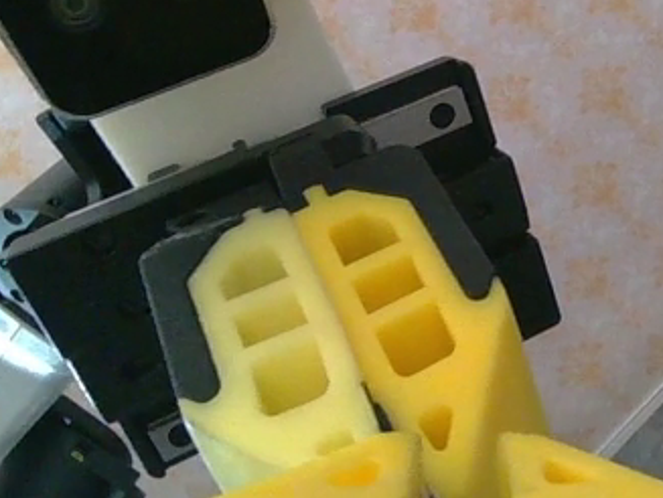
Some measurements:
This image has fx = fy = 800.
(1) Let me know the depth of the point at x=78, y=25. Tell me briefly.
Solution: The point at x=78, y=25 sits about 143mm away.
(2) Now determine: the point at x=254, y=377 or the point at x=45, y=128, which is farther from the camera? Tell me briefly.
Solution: That would be the point at x=45, y=128.
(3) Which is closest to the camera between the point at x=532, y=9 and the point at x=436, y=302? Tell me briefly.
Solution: The point at x=436, y=302 is closer to the camera.
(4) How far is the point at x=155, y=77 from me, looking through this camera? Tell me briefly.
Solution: The depth is 154mm.
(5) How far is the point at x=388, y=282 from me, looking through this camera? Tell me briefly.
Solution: The camera is 134mm from the point at x=388, y=282.
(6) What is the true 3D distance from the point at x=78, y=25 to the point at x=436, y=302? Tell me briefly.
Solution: Somewhere around 79mm.
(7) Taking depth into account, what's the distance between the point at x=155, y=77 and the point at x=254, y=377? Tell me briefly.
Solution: Roughly 63mm.
